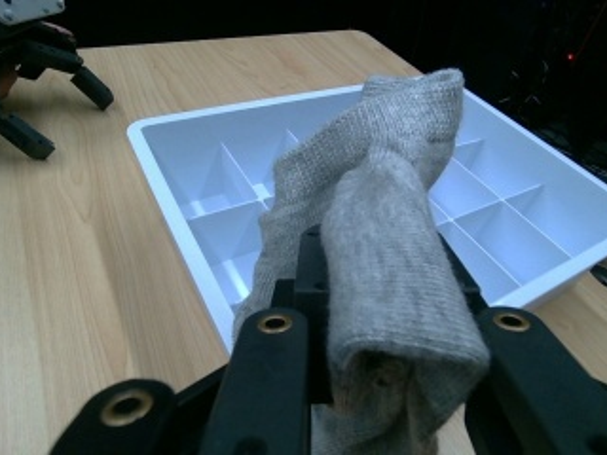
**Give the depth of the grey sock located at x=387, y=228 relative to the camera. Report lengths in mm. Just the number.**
76

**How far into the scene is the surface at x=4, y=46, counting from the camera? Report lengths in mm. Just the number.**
367

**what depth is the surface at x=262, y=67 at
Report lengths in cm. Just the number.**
56.8

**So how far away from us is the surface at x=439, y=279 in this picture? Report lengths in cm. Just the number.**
6.8

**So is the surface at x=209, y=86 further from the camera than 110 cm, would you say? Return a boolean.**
False

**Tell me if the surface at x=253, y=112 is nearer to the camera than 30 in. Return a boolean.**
True

